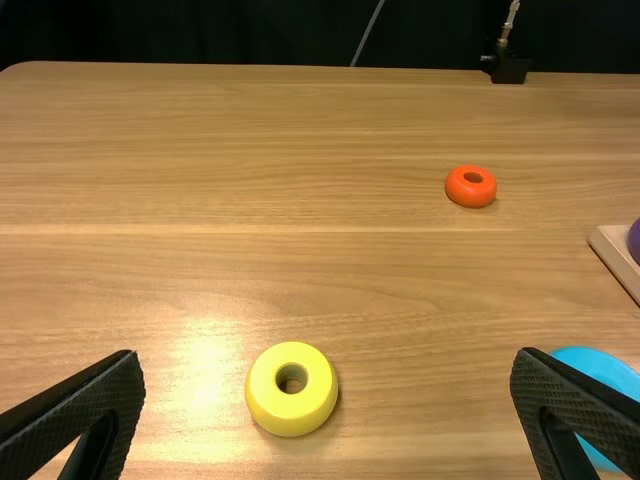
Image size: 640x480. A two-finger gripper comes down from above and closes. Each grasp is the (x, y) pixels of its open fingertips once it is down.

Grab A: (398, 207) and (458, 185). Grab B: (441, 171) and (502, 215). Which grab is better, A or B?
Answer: B

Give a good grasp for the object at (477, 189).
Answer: [[432, 181], [506, 203]]

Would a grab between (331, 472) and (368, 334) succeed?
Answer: No

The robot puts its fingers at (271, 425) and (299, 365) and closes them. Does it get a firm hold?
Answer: No

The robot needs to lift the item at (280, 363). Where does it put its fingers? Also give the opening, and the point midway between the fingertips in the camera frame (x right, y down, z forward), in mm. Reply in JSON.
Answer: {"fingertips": [[226, 402], [356, 390]], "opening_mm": 69, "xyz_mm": [-16, 84, 207]}

